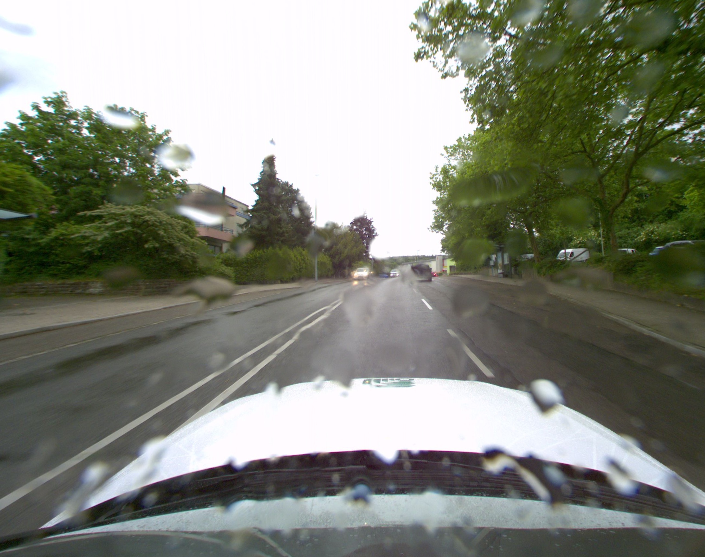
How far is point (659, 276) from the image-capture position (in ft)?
30.3

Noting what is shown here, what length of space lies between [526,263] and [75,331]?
24.5 m

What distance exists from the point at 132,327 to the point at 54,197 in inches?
276

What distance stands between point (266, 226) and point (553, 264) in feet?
75.4

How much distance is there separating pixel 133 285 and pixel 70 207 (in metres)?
5.62

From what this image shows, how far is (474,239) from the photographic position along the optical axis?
3501cm

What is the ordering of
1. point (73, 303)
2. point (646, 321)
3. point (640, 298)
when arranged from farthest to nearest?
point (73, 303), point (640, 298), point (646, 321)

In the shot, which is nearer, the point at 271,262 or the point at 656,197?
the point at 656,197

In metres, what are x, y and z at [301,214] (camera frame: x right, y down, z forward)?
(-6.45, -8.37, 41.92)

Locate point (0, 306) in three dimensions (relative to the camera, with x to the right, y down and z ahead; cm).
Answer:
(-1054, 79, 1076)

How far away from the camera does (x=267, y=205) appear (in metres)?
29.2

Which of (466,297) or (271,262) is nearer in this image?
(466,297)

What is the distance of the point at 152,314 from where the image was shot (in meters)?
10.2

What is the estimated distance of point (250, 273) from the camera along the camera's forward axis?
27015mm

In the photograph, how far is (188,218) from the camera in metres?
18.5

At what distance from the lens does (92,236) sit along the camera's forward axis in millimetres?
16921

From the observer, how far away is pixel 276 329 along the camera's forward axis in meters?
7.40

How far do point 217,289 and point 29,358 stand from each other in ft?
42.0

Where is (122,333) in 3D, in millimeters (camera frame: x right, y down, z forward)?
(-4981, 1161, 7580)

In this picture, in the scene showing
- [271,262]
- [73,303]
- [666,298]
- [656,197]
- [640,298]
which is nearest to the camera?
[666,298]

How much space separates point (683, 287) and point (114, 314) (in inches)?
635

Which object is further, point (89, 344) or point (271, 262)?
point (271, 262)

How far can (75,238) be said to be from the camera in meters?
16.5
